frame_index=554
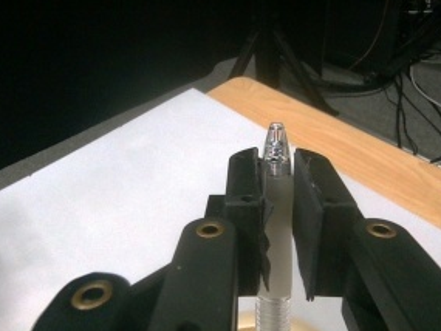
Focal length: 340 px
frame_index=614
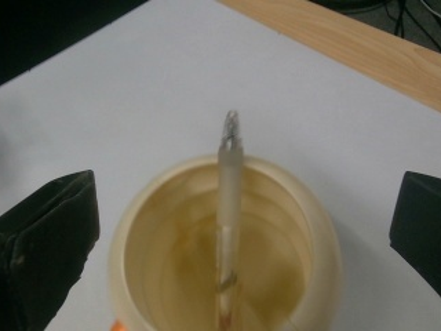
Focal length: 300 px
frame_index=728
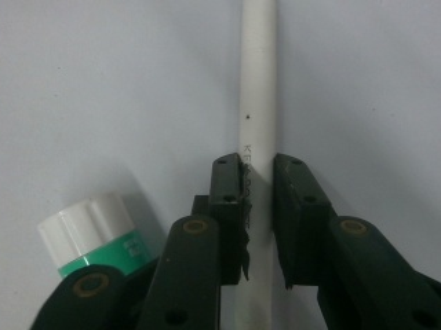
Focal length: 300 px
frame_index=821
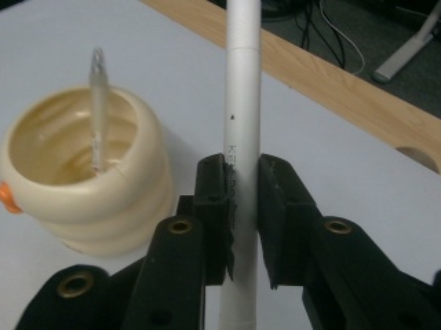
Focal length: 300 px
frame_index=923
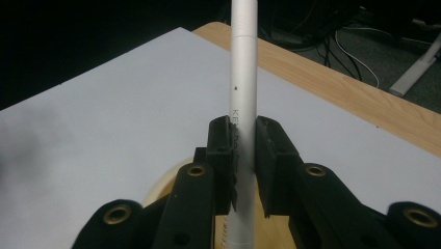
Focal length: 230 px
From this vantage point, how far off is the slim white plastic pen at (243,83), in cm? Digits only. 9.7
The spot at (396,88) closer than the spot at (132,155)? no
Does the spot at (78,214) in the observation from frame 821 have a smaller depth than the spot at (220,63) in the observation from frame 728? no
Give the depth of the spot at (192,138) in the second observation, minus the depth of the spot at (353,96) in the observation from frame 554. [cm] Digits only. -122.2
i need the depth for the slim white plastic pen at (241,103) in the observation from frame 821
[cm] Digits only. 9.2
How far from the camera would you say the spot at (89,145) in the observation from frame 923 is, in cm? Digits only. 28.3
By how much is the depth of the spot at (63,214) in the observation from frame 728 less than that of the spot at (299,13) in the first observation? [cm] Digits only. 127.4
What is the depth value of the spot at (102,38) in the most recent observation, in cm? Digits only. 55.3
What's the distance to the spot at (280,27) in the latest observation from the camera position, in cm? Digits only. 148.4
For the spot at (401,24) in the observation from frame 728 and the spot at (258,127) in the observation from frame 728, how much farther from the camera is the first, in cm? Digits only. 2.7
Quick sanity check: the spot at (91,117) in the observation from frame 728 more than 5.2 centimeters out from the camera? yes
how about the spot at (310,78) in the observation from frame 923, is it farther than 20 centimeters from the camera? yes
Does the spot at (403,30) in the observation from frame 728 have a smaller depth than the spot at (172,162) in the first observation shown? yes
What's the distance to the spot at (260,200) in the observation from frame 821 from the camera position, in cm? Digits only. 9.5
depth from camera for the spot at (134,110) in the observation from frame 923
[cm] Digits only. 31.9
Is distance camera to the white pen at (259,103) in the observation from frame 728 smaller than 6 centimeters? no
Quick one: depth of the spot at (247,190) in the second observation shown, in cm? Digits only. 16.7
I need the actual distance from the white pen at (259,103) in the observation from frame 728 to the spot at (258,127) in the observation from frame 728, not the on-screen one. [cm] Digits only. 0.7
